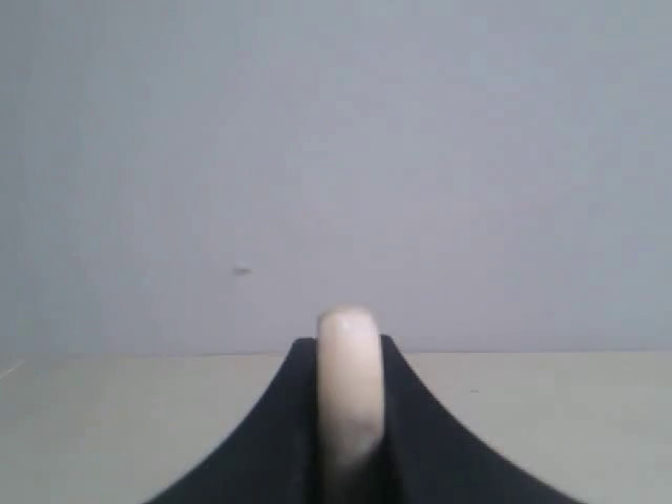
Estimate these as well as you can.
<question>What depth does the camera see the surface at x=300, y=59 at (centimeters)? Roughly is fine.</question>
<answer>48 cm</answer>
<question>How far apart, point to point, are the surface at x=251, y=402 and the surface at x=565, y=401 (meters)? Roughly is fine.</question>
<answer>0.33 m</answer>
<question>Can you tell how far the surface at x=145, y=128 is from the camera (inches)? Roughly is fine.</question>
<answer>23 in</answer>
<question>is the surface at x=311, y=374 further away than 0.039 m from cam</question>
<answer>Yes</answer>
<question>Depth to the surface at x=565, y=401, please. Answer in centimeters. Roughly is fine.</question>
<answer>45 cm</answer>
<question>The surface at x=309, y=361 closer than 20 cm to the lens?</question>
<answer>Yes</answer>
